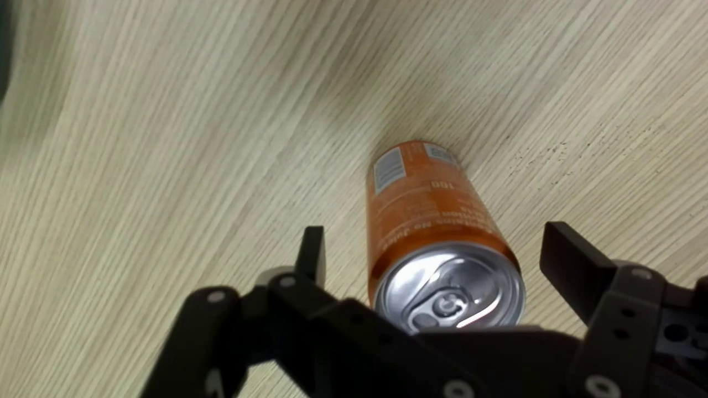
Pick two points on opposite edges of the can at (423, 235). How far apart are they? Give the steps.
Real size ~ 5.0 cm
Edges: (368, 241), (498, 229)
Size in the image = sqrt((498 - 368)**2 + (241 - 229)**2) = 131 px
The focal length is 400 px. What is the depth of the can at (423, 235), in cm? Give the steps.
Distance = focal length * real size / size in the image = 400 * 5.0 / 131 = 15.3 cm
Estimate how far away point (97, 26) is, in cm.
20.0
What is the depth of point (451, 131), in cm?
22.3
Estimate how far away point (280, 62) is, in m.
0.208
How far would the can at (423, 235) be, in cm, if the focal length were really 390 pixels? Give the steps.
Distance = focal length * real size / size in the image = 390 * 5.0 / 131 = 14.9 cm
